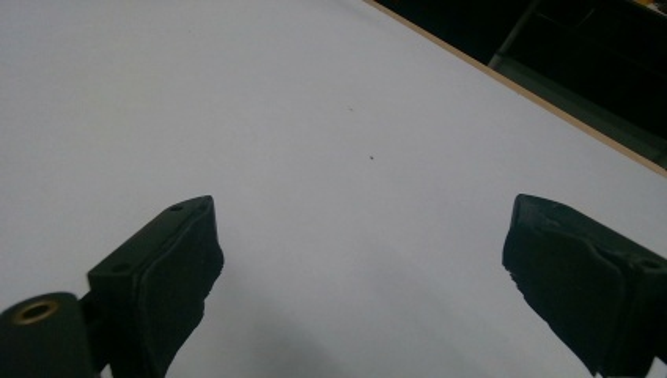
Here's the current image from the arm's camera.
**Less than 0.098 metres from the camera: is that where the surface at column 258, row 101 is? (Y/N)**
N.

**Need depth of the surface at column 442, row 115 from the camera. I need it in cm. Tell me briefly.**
The distance between the lens and the surface at column 442, row 115 is 28.5 centimetres.

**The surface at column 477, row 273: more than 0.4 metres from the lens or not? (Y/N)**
N.

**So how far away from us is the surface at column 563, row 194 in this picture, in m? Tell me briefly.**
The estimated depth of the surface at column 563, row 194 from the camera is 0.260 metres.

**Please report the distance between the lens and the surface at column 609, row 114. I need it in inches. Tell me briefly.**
Along the camera's viewing axis, the surface at column 609, row 114 is 56.1 inches out.

